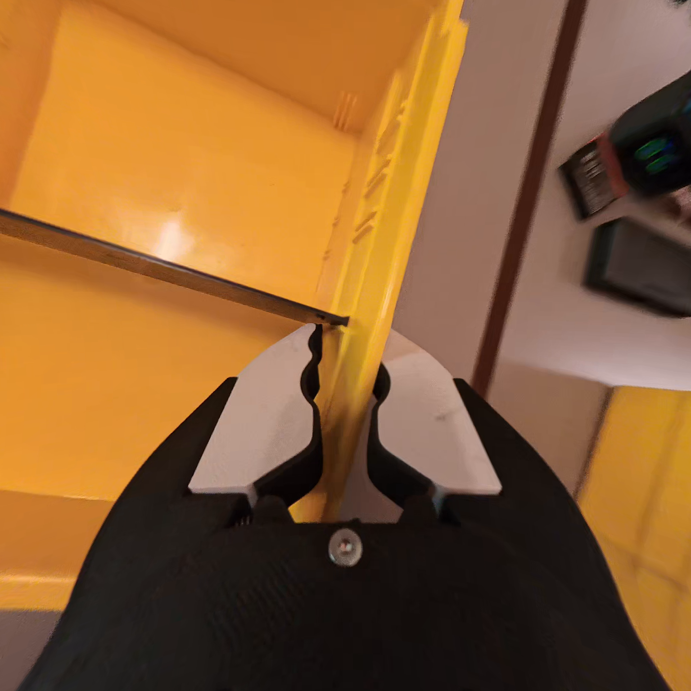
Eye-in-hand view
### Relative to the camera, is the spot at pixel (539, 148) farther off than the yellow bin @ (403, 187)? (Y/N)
Y

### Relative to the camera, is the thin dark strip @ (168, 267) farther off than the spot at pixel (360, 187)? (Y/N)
N

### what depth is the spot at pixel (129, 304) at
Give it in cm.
approximately 16.2 cm

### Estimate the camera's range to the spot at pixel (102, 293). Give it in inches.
approximately 6.2 in

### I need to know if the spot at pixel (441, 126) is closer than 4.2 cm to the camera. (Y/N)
N

